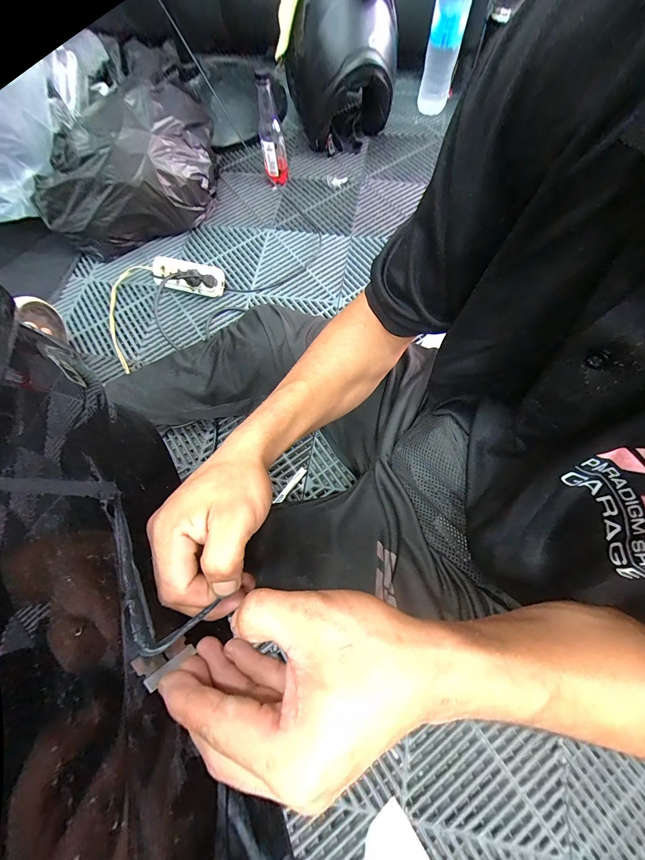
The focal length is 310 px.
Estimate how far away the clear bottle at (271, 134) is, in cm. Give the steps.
Edge pixels: (260, 70), (279, 185)
Physical span ≈ 26.8 cm
Span in pixels = √((279 - 260)² + (185 - 70)²) = 117 px
Distance = focal length · physical span / span in pixels = 310 · 26.8 / 117 = 71.0 cm
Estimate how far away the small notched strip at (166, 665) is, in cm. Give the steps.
Edge pixels: (140, 679), (184, 638)
Physical span ≈ 3.6 cm
Span in pixels = √((184 - 140)² + (679 - 638)²) = 60 px
Distance = focal length · physical span / span in pixels = 310 · 3.6 / 60 = 18.6 cm
